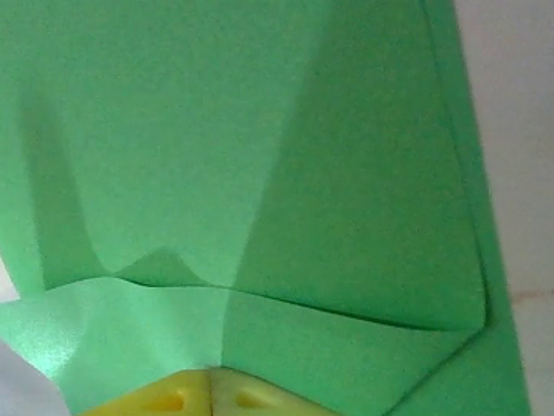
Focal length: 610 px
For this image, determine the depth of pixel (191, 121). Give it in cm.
It's about 7.2 cm away.
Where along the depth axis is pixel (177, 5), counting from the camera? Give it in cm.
6.6 cm.
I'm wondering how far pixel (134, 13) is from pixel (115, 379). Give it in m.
The distance is about 0.073 m.
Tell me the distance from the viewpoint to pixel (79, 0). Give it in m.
About 0.075 m.
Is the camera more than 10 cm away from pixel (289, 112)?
No
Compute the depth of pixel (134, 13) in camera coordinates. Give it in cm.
The depth is 7.0 cm.
